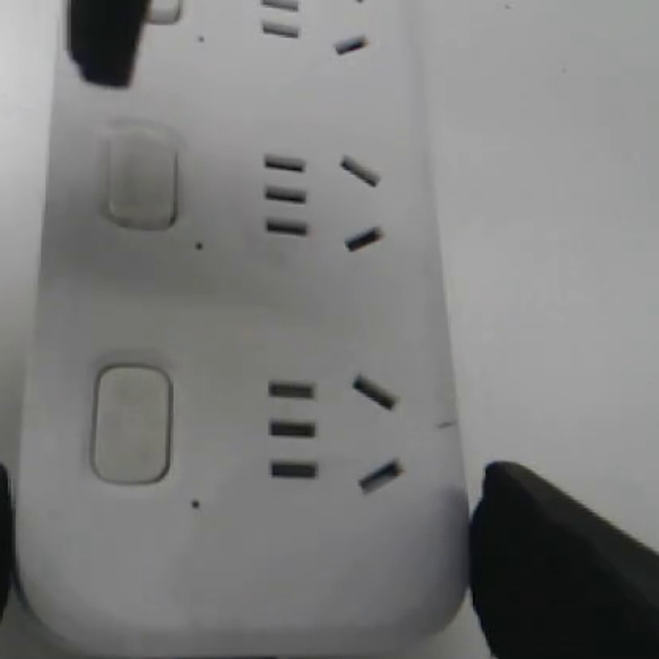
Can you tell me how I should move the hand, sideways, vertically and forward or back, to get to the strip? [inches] 0.0 inches to the left / 1.3 inches up / 0.7 inches forward
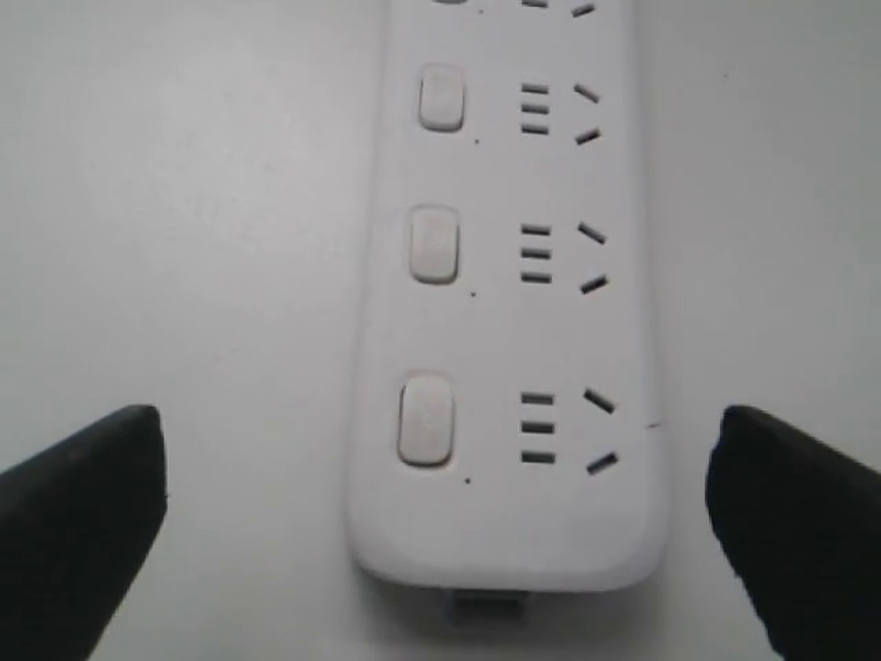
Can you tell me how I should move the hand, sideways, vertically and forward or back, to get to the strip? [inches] 0.6 inches to the right / 0.3 inches up / 1.6 inches forward
